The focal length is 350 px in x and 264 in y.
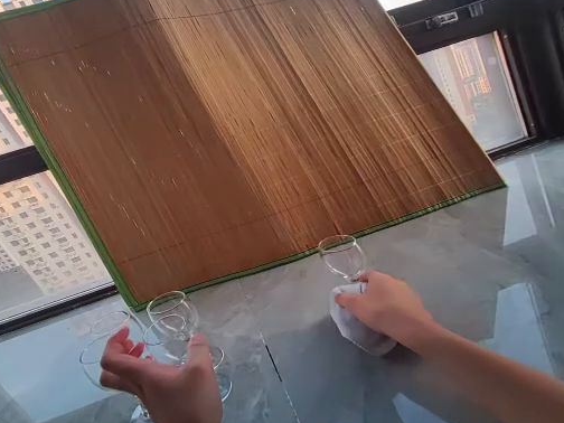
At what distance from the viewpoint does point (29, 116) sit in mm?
600

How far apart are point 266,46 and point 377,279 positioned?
2.089ft

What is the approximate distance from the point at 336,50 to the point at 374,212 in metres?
0.472

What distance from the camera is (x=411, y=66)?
0.764m

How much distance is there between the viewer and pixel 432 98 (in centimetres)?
77.7

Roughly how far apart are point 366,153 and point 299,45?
1.119 feet

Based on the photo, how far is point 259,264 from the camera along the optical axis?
2.373ft

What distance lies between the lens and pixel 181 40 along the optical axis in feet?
2.027

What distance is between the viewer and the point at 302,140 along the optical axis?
2.339 feet

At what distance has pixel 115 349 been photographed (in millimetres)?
347

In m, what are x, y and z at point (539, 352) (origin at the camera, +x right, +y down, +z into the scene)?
(0.248, 0.180, 0.410)

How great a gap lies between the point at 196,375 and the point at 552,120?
1168 millimetres

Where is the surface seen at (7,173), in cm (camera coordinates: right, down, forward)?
(-61.5, -10.9, 69.3)

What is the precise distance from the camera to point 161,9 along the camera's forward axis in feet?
1.956

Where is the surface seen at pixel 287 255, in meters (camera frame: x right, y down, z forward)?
(0.006, 0.113, 0.728)

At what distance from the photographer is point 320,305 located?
0.573 metres

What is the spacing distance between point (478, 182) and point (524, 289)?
1.308 feet
